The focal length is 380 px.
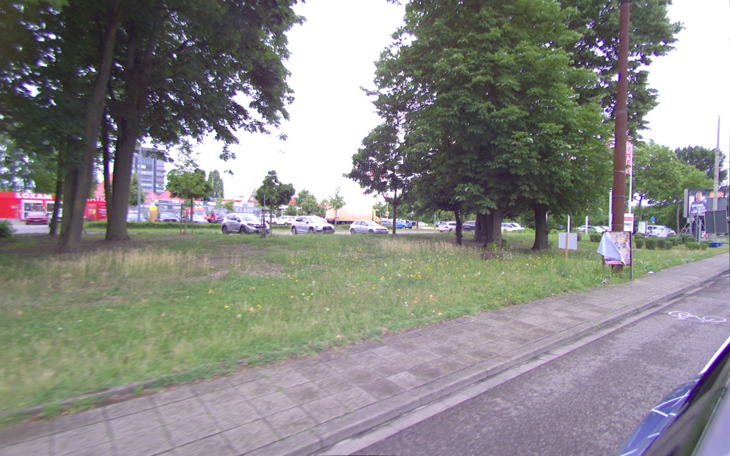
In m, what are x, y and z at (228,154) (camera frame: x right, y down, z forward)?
(-6.94, -3.51, 19.96)

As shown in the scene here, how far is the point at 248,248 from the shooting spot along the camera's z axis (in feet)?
53.1

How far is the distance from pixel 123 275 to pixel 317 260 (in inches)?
198

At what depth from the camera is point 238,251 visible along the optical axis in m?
14.1

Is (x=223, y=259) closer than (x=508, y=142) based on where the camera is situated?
Yes

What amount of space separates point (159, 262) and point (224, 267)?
5.22 feet

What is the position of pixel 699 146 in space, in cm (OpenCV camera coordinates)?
(6565, -1443, 7310)

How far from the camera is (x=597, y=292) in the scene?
8.01 metres

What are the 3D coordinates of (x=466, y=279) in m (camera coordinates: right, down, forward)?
(2.20, 1.12, 7.79)

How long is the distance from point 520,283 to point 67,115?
1312cm

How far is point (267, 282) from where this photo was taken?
25.3 feet

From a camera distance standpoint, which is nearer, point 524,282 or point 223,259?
point 524,282

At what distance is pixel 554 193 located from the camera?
15.6m

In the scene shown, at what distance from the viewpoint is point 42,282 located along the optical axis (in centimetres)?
768

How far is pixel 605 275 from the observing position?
9.34 meters

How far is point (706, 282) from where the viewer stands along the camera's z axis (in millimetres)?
10885

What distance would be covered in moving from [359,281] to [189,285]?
3353mm

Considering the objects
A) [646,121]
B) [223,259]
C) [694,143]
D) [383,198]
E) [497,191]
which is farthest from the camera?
[694,143]

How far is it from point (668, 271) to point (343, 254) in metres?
10.5

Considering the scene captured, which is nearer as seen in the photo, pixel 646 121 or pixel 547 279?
pixel 547 279

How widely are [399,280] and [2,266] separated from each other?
9.80m

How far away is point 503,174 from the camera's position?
16.4 meters

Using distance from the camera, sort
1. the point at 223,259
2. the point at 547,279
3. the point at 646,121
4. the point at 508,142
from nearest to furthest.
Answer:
the point at 547,279, the point at 223,259, the point at 508,142, the point at 646,121
